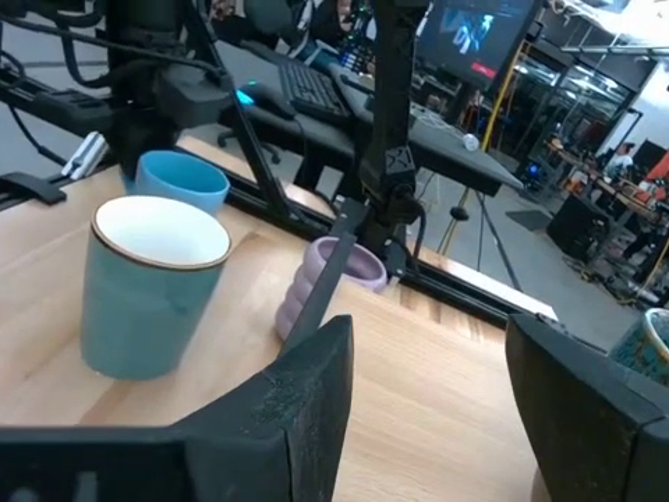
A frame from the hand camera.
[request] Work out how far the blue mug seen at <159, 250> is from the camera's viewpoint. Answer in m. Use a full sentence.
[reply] The depth of the blue mug seen at <159, 250> is 0.304 m.
